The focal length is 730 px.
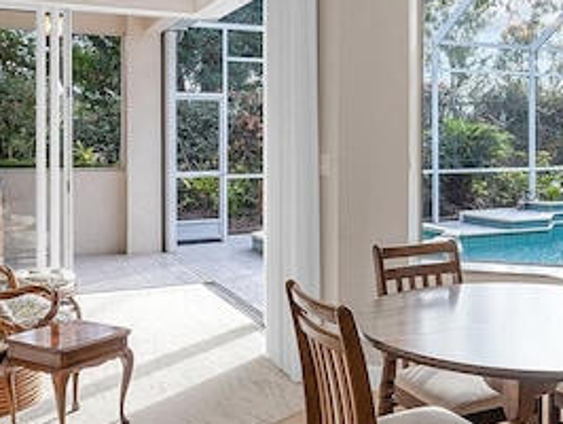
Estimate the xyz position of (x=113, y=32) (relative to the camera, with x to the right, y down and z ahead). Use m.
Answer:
(-2.02, -2.17, 8.84)

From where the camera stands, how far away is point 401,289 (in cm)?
304

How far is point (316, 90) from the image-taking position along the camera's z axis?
13.6 ft

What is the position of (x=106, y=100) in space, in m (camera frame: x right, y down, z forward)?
(-2.11, -1.37, 8.99)

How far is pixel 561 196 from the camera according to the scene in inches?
156

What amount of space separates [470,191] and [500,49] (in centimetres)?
86

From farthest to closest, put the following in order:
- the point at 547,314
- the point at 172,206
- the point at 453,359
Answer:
the point at 172,206 > the point at 547,314 > the point at 453,359

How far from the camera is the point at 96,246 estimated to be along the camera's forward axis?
29.9 feet

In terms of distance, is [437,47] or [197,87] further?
[197,87]

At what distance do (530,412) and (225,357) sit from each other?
9.84ft

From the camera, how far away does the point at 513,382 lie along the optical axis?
6.57 feet

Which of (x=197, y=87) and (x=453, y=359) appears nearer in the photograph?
(x=453, y=359)

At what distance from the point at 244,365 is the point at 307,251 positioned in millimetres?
913

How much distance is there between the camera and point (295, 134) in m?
4.23

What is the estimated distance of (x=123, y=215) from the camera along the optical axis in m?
9.16

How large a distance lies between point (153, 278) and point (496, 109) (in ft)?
14.2

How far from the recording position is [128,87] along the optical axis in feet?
29.5

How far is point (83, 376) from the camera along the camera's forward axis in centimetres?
453

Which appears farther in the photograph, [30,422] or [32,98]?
[32,98]

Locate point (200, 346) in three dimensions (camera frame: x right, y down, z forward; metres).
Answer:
(-0.54, 0.90, 5.07)

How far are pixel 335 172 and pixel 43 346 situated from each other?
1.71 meters

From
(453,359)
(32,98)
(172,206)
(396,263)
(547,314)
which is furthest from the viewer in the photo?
(172,206)

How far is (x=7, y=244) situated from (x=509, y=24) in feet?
14.5
